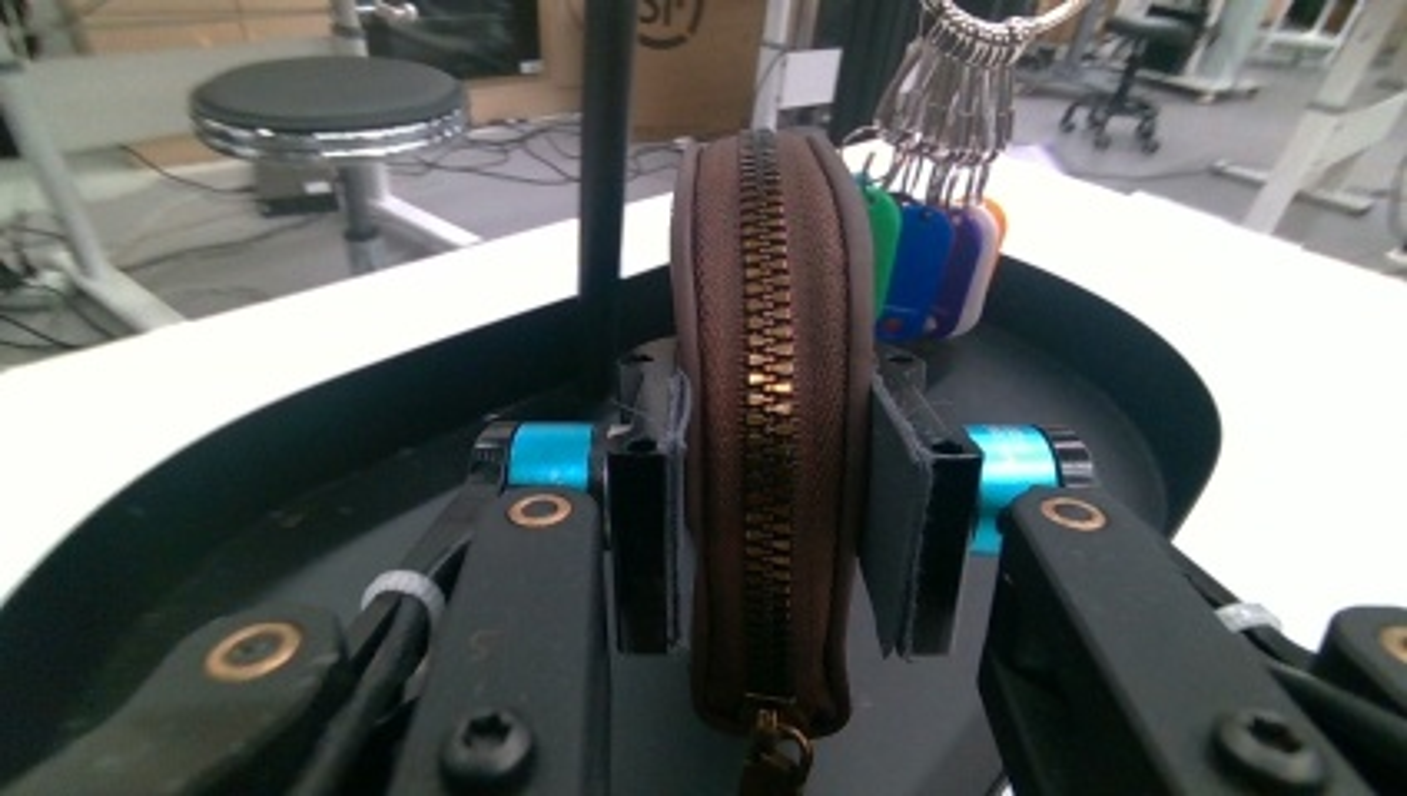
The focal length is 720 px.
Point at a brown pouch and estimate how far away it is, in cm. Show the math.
Location: (768, 257)
Edge pixels: (771, 134), (771, 718)
Span in pixels = 718 − 134 = 584 px
Actual span ≈ 8.0 cm
Depth = focal length × actual span ÷ span in pixels = 720 × 8.0 ÷ 584 = 9.9 cm
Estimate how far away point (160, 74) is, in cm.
127.8
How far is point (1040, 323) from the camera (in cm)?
25.3
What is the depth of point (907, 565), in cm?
8.3
